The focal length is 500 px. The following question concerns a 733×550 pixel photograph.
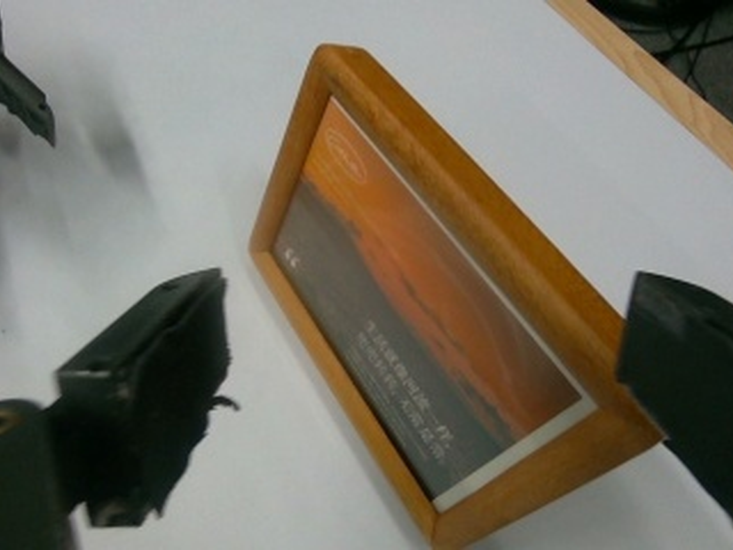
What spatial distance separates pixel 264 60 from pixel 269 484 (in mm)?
279

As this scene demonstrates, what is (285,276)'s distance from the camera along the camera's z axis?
0.246 meters

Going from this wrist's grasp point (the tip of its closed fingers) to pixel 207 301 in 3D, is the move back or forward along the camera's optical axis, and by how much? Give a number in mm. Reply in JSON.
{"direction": "back", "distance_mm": 25}

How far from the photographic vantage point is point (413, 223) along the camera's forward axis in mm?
176

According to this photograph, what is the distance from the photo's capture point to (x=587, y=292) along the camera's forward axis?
0.139m

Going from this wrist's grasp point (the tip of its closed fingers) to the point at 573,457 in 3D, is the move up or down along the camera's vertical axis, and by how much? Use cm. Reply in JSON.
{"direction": "down", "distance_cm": 4.7}

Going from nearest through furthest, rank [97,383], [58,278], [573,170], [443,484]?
1. [97,383]
2. [443,484]
3. [58,278]
4. [573,170]

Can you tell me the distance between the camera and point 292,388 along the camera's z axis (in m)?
0.240

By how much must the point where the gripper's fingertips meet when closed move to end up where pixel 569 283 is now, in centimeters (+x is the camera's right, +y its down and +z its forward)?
(4.7, -0.4, 2.8)

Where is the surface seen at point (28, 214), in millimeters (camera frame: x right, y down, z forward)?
(-194, -35, 287)

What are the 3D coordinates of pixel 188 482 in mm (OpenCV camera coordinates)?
(-78, 91, 220)

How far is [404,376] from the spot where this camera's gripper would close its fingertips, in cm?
9.2

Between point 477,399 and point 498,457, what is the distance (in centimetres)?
2.1

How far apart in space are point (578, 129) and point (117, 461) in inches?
13.05

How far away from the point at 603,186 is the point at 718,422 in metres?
0.260

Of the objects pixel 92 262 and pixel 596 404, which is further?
pixel 92 262

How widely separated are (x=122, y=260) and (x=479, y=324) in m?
0.204

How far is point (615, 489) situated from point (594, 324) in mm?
129

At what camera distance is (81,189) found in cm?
29.6

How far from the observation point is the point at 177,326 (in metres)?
0.077

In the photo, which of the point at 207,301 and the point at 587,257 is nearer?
the point at 207,301

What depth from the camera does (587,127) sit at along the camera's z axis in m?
0.324

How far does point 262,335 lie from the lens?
0.253 metres

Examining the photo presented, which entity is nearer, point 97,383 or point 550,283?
point 97,383

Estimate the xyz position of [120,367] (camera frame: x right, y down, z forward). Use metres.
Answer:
(-0.032, 0.012, 0.065)

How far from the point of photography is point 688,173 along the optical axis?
12.07 inches

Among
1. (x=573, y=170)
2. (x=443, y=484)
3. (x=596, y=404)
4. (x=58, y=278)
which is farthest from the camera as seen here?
(x=573, y=170)
